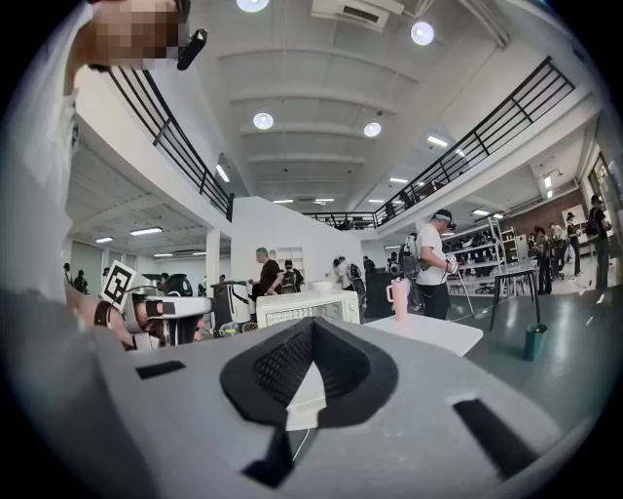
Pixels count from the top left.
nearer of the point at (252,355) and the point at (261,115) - the point at (252,355)
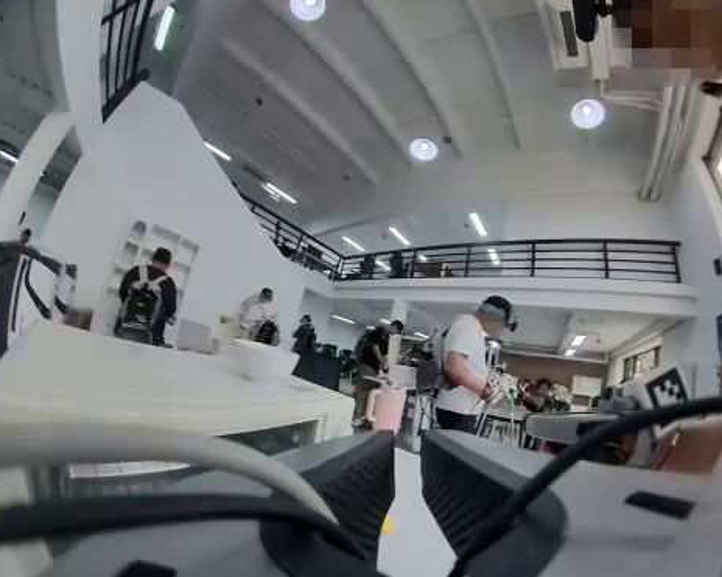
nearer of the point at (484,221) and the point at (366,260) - the point at (484,221)
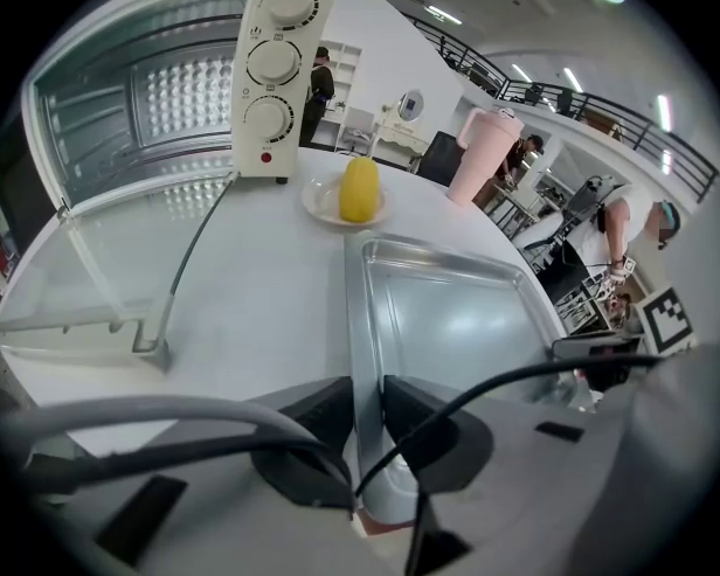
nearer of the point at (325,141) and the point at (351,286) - the point at (351,286)
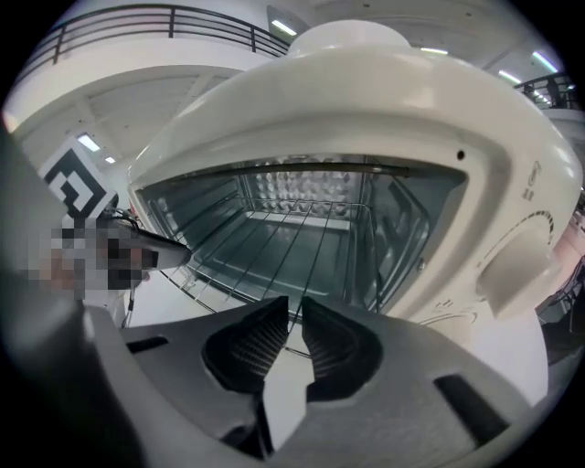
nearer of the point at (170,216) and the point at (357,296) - the point at (357,296)
